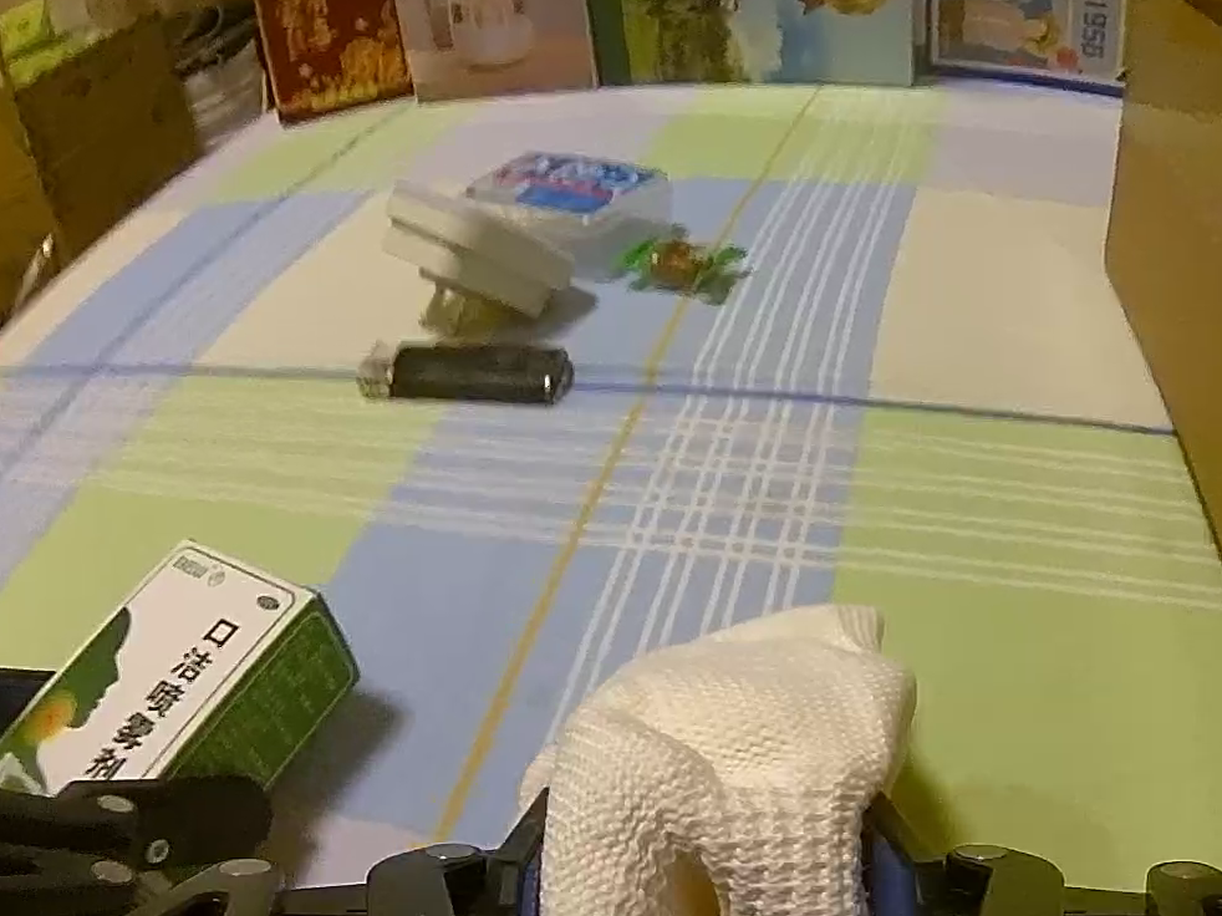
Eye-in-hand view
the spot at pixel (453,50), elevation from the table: 40 mm.
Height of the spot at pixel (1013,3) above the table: 57 mm.
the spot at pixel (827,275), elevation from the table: 0 mm.
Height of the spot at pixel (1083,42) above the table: 37 mm.
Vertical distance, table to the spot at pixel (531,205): 29 mm.
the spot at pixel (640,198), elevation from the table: 24 mm.
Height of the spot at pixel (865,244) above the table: 0 mm.
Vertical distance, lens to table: 183 mm.
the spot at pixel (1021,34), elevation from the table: 36 mm.
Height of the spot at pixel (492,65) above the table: 25 mm.
